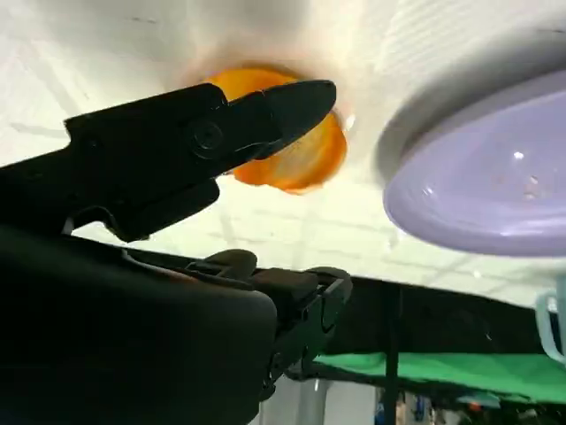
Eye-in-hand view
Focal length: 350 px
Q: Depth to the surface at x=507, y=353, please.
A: approx. 0.757 meters
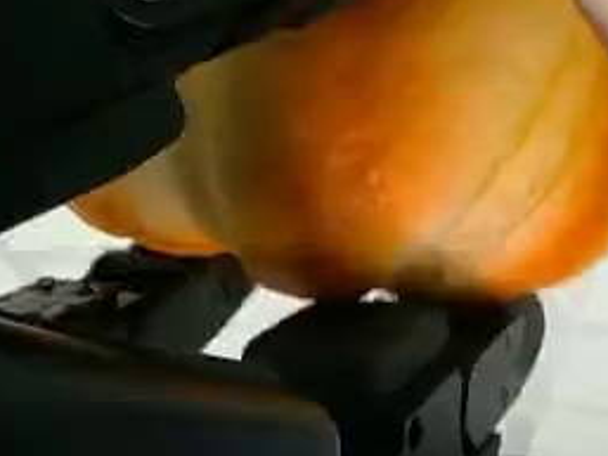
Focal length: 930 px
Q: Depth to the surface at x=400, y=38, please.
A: approx. 0.107 meters
